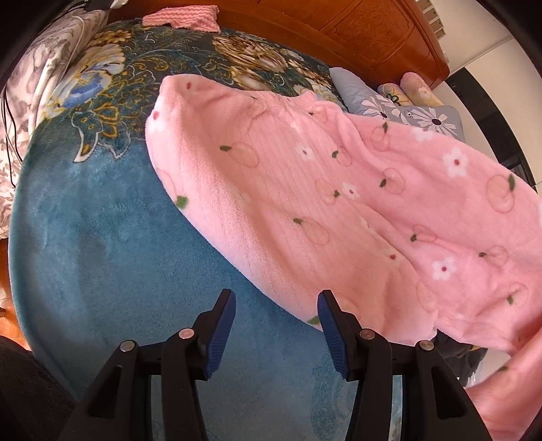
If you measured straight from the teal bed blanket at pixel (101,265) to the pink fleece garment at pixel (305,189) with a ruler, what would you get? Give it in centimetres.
~22.6 cm
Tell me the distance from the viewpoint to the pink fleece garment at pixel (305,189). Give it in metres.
~0.244 m
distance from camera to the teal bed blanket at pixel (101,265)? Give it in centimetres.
~11.8 cm
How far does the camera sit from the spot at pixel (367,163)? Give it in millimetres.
~303 mm
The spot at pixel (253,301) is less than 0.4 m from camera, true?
Yes
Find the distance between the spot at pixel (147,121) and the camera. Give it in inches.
~5.3 in
